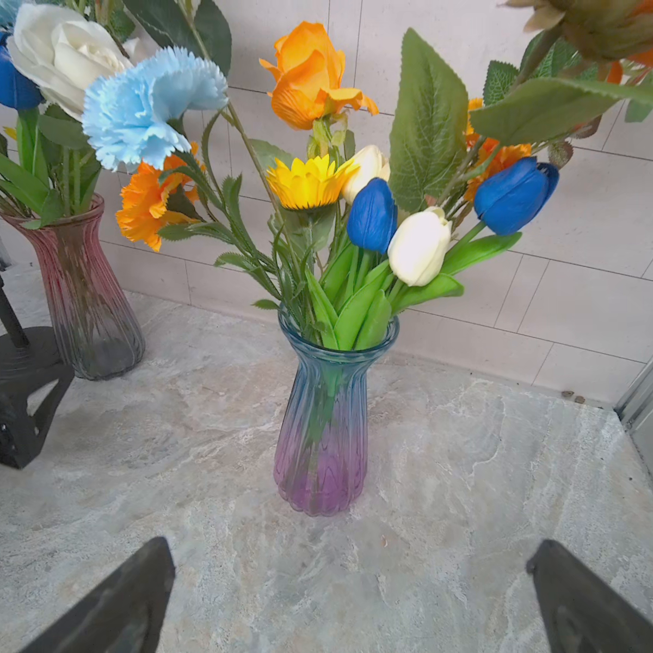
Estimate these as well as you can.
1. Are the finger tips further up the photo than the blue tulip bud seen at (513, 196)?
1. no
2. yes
1
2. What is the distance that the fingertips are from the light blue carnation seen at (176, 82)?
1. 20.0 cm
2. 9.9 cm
1
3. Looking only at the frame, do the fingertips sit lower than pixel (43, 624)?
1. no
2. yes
1
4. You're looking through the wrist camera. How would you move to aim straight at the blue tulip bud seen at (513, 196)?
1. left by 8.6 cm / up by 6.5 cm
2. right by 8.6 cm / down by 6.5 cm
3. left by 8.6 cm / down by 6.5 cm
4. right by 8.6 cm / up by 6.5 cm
4
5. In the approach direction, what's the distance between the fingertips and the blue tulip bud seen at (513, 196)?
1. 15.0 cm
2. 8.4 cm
1
